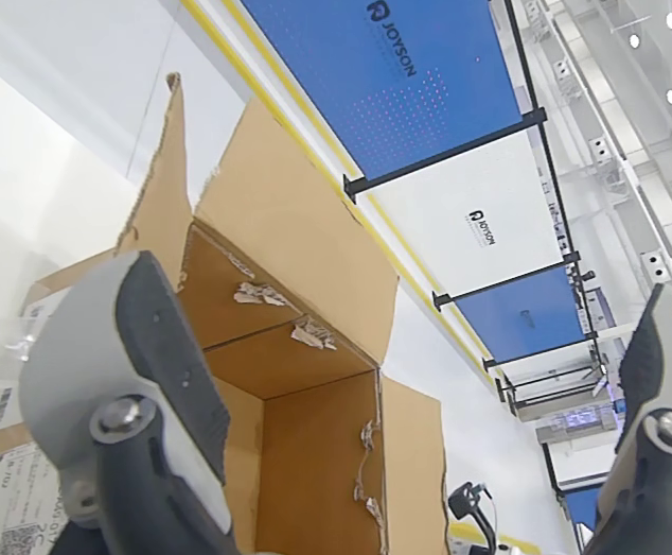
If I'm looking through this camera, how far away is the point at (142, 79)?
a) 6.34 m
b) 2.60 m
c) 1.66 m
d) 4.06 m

c

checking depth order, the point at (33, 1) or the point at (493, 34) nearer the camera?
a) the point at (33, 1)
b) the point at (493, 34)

a

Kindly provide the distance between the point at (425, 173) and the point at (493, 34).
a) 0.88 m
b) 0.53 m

a

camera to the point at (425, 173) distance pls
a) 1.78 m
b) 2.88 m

b

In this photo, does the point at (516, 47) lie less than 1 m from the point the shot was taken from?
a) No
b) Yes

a

